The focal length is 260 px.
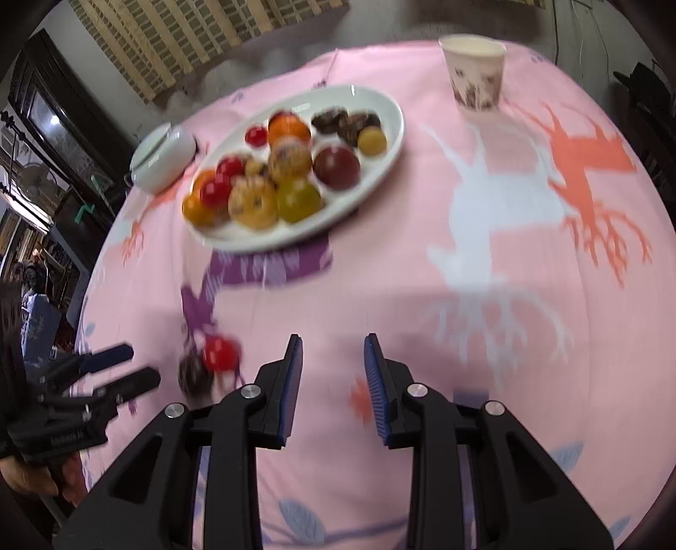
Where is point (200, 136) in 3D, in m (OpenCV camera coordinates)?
(-0.256, -0.266, 0.392)

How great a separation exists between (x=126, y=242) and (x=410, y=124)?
482 mm

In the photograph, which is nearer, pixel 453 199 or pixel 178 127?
pixel 453 199

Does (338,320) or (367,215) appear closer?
(338,320)

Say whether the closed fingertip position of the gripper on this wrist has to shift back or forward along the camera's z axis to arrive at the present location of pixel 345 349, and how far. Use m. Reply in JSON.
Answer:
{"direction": "forward", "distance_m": 0.042}

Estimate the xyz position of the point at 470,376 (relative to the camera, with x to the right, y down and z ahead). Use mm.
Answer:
(83, 61, 135)

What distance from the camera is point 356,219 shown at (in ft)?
0.690

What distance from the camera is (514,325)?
0.444ft

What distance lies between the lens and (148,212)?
36.7 cm

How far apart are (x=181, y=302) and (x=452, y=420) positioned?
26.5 cm

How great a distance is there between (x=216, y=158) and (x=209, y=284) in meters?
0.181

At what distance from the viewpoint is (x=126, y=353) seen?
0.579 feet

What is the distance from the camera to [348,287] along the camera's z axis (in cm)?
18.7

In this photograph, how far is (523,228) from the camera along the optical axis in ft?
0.504

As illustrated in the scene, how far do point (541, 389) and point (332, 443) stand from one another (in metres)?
0.141

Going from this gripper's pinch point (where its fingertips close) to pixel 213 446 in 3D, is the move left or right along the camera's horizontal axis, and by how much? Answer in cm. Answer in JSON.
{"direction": "left", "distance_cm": 3.2}

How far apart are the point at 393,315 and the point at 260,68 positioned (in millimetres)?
1044

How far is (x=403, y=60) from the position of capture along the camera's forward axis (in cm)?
29.3

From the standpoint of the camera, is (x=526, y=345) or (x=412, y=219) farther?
(x=412, y=219)

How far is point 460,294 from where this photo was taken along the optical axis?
0.158m

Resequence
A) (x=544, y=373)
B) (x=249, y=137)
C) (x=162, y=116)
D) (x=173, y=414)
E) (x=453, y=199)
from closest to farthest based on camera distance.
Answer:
(x=173, y=414) < (x=544, y=373) < (x=453, y=199) < (x=249, y=137) < (x=162, y=116)

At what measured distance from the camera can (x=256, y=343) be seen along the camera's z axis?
0.194 m

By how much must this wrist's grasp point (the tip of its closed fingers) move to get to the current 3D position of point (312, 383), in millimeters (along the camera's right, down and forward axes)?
(-16, 37, 39)

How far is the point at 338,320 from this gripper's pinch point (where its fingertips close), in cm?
5.2

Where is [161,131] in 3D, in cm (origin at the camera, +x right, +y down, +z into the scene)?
(-30.3, -25.2, 32.4)

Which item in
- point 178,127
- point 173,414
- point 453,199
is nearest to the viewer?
point 173,414

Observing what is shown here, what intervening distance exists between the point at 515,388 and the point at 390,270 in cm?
11.9
